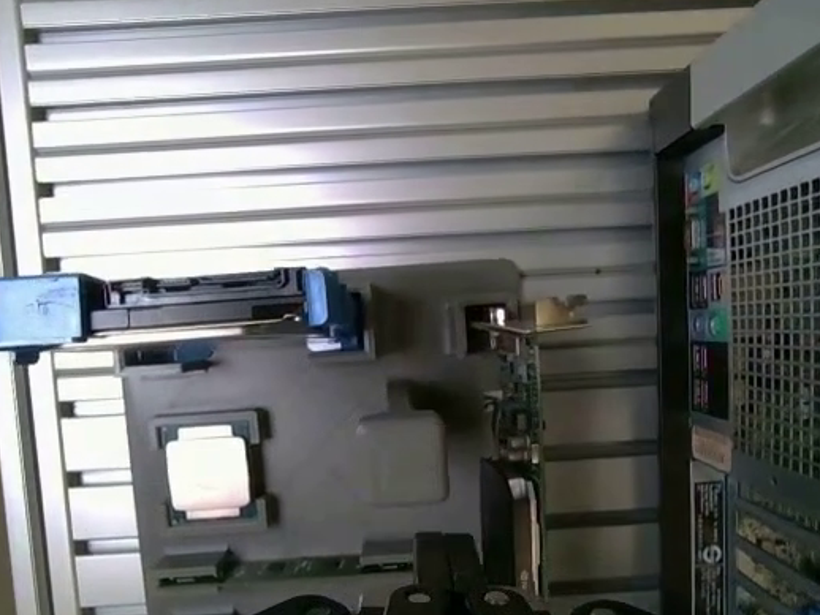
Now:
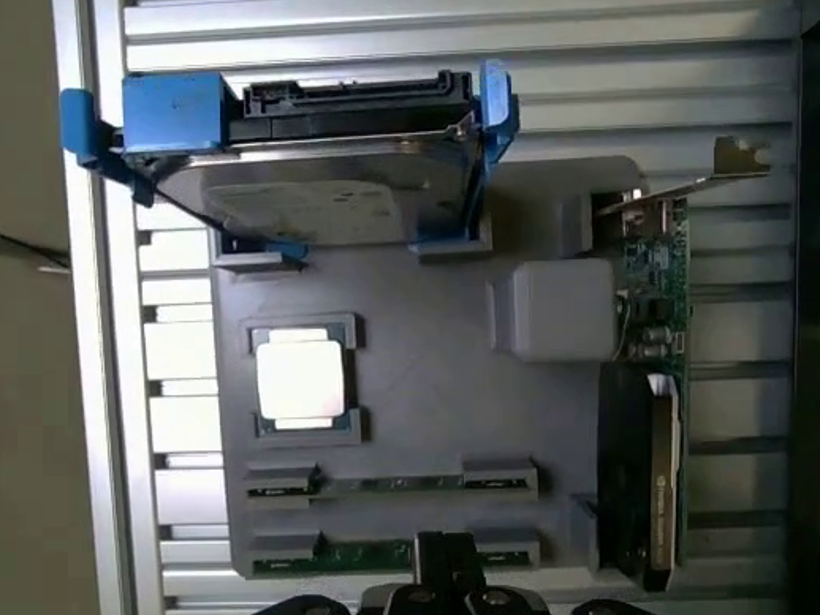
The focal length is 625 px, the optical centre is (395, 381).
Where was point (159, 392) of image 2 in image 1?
[78, 482]
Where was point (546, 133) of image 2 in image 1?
[432, 235]
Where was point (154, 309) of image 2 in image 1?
[70, 404]
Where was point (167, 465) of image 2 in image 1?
[87, 550]
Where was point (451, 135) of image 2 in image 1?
[290, 320]
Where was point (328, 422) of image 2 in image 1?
[236, 512]
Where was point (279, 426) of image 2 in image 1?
[190, 516]
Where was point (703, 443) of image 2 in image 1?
[588, 515]
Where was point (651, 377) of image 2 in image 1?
[512, 482]
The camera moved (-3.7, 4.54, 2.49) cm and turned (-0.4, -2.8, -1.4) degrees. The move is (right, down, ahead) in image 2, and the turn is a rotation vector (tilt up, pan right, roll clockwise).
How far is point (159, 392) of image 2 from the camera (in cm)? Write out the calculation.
In image 1: (78, 482)
Lens distortion: small
Without the rotation = (78, 482) rotated by (0.4, 2.8, 1.4) degrees = (114, 468)
Shift in y = 468 - 392 = 76 px
Pixels from centre = 468 - 381 = 87 px
Depth = (focal length × move down - pixels from centre × move ahead) / shift = (625 × 4.54 - 87 × 2.49) / 76 = (2837.5 - 216.63) / 76 = 2620.87 / 76 = 34.5 cm
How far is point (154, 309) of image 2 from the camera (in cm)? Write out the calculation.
In image 1: (70, 404)
Lens distortion: small
Without the rotation = (70, 404) rotated by (0.4, 2.8, 1.4) degrees = (108, 392)
Shift in y = 392 - 309 = 83 px
Pixels from centre = 392 - 381 = 11 px
Depth = (focal length × move down - pixels from centre × move ahead) / shift = (625 × 4.54 - 11 × 2.49) / 83 = (2837.5 - 27.39) / 83 = 2810.11 / 83 = 33.9 cm
